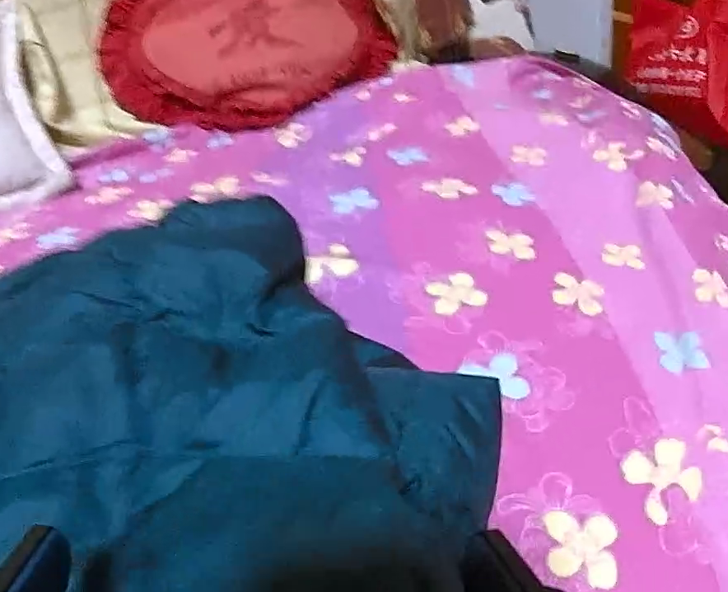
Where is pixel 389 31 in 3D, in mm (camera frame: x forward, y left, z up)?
(747, -59, 432)

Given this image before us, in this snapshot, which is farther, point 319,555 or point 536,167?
point 536,167

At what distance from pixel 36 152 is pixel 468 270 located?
539 mm

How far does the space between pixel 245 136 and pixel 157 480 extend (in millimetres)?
584

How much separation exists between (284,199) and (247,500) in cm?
32.8

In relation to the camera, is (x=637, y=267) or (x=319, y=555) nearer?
(x=319, y=555)

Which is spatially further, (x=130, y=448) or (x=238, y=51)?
(x=238, y=51)

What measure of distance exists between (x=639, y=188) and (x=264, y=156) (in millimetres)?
374

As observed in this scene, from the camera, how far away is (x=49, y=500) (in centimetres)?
11.1

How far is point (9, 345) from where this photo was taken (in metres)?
0.155

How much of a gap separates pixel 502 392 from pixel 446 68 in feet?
1.975

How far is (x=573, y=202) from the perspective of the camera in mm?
400

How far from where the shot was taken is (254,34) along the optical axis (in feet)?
2.200

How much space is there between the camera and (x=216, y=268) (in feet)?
0.575

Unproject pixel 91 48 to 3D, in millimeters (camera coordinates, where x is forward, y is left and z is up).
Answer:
(660, 403, 423)

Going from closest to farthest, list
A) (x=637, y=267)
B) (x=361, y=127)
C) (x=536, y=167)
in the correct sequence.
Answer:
(x=637, y=267)
(x=536, y=167)
(x=361, y=127)

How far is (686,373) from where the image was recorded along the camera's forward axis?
0.818ft

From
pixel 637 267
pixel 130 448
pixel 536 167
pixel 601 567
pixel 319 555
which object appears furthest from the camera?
pixel 536 167

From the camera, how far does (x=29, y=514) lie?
10.6cm

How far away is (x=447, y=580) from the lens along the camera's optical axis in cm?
10.3

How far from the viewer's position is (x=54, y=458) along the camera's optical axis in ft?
0.392

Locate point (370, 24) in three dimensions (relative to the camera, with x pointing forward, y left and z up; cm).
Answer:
(74.6, -3.1, 44.6)

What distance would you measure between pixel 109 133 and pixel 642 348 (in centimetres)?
73.7
